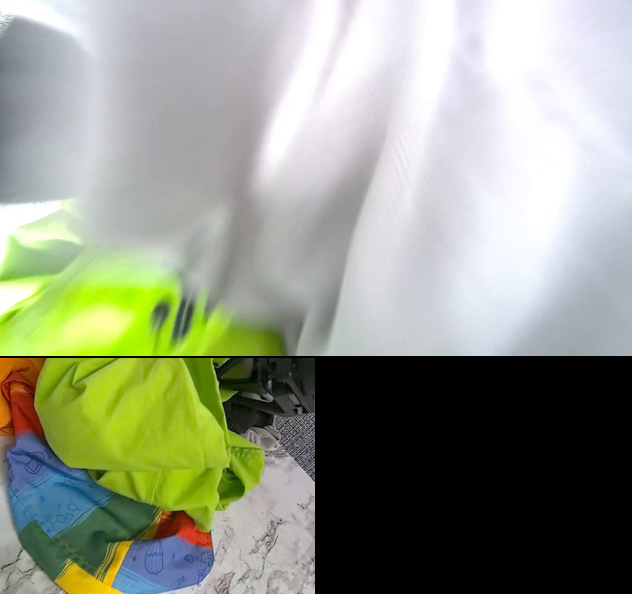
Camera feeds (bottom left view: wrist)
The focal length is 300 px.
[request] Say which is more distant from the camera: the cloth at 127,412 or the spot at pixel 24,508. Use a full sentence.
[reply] For the cloth at 127,412 versus the spot at pixel 24,508, the deeper object is the spot at pixel 24,508.
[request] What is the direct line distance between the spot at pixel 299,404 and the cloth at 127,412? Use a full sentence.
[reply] The real-world distance between the spot at pixel 299,404 and the cloth at 127,412 is approximately 198 millimetres.
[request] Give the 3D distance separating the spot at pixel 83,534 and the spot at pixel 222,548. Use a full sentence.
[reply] The straight-line distance between the spot at pixel 83,534 and the spot at pixel 222,548 is 175 millimetres.
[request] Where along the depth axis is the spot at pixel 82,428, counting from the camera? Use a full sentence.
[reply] The camera is separated from the spot at pixel 82,428 by 250 millimetres.
